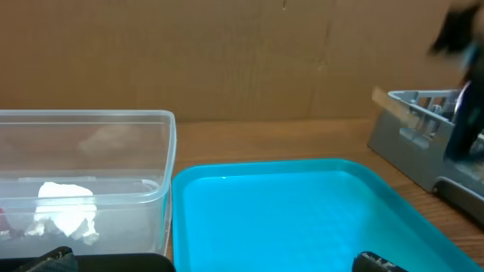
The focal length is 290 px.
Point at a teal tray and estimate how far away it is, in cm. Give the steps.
Pixel: (304, 232)
Opposite edges: (173, 239), (448, 239)
Span in pixels = 448 − 173 = 275 px
Physical span ≈ 31.4 cm
Distance = focal length × physical span / span in pixels = 290 × 31.4 / 275 = 33.1 cm
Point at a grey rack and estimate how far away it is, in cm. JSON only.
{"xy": [429, 151], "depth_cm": 42.5}
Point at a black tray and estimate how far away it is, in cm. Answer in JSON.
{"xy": [152, 267], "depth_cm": 24.6}
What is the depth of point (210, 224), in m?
0.346
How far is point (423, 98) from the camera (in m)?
0.525
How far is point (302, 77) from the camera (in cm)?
59.6
